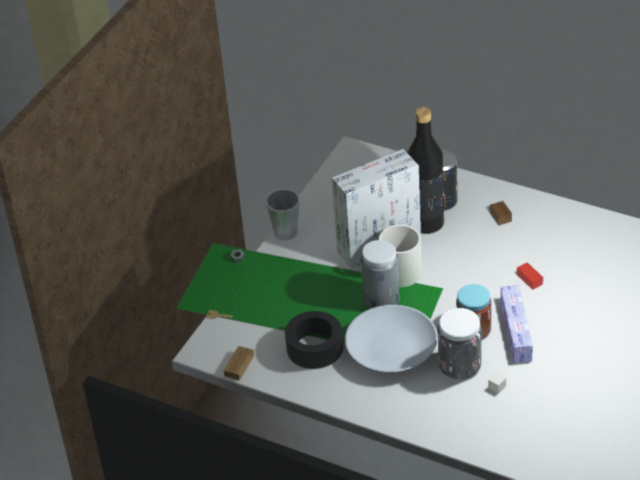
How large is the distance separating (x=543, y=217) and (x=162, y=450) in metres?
1.01

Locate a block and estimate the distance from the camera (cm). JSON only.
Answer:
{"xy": [500, 213], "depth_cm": 370.2}

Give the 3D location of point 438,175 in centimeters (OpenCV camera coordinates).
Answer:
(24.4, -13.3, 360.9)

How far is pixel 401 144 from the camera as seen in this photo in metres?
5.08

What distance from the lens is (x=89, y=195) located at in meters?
3.63

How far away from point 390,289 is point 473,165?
5.101 ft

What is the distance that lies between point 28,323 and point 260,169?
33.01 inches

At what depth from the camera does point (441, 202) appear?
366.8cm

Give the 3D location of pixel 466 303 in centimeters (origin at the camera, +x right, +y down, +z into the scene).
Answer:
(28.6, 12.4, 340.9)

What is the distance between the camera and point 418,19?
5.53m

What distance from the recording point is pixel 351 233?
357.6 cm

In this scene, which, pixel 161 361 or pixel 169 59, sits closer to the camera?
pixel 169 59

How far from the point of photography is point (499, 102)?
5.19 m

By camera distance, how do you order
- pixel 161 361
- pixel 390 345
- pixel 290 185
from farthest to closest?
1. pixel 290 185
2. pixel 161 361
3. pixel 390 345

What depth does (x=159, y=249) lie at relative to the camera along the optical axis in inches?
156.92

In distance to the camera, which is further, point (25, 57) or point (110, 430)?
point (25, 57)

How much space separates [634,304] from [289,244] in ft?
2.40

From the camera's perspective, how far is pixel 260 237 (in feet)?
15.84
